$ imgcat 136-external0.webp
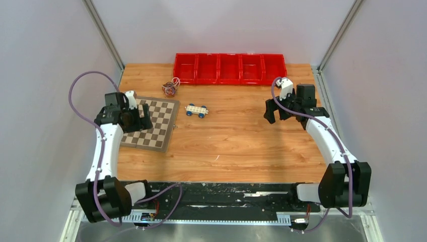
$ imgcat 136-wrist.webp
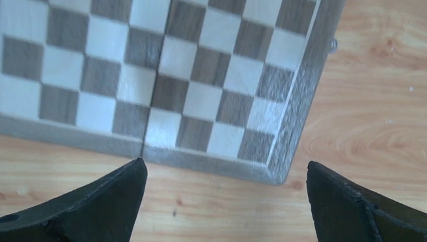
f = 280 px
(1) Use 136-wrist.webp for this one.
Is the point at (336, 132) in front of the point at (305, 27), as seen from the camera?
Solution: No
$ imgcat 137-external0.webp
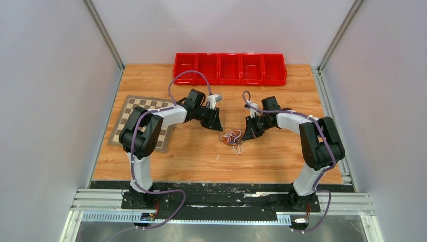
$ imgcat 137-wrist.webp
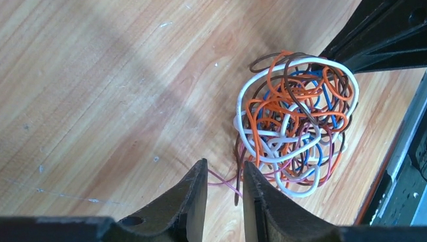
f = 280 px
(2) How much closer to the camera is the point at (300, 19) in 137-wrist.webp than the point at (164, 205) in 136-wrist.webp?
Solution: 81 millimetres
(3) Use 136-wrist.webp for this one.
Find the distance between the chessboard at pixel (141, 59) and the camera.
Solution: 240 millimetres
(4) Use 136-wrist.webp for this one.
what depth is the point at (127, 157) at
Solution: 261 millimetres
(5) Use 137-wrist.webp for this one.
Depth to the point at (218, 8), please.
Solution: 177 millimetres
